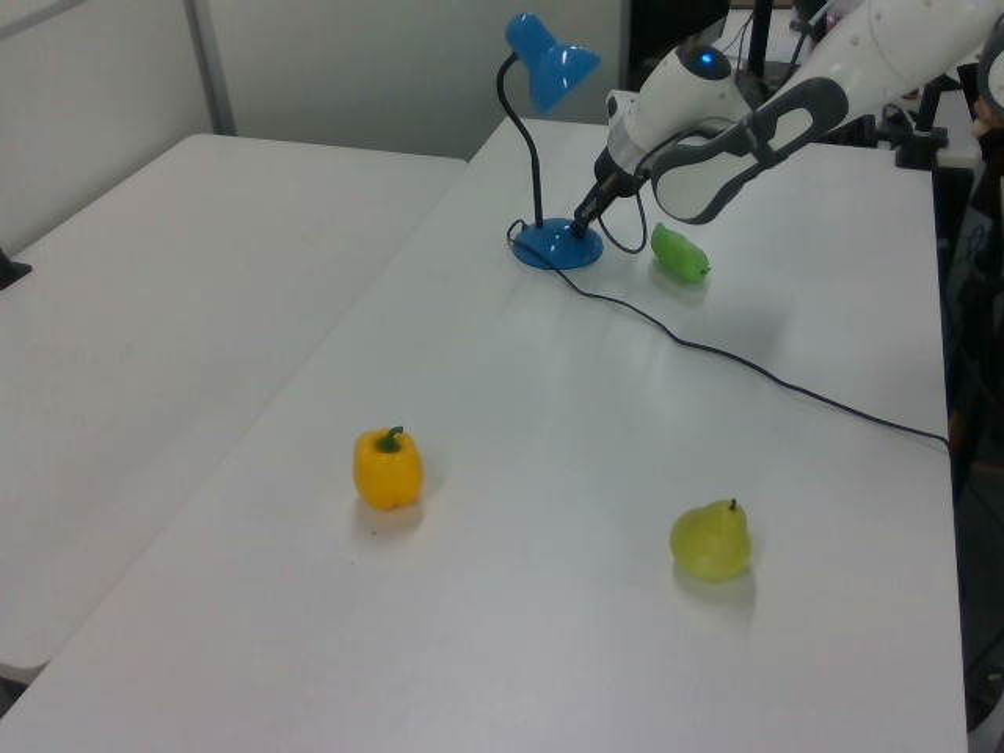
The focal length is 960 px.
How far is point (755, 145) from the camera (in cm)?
107.4
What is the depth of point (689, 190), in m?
1.137
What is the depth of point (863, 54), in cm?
99.2
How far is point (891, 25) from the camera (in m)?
0.964
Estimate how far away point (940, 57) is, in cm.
96.0
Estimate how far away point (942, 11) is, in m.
0.929
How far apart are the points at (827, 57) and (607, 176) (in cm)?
36.6
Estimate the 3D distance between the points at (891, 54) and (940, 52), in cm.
4.5
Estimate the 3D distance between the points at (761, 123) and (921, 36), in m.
0.179
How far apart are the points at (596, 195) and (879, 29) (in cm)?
46.0
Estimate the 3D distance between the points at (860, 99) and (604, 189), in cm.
39.6
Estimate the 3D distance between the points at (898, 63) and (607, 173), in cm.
42.5
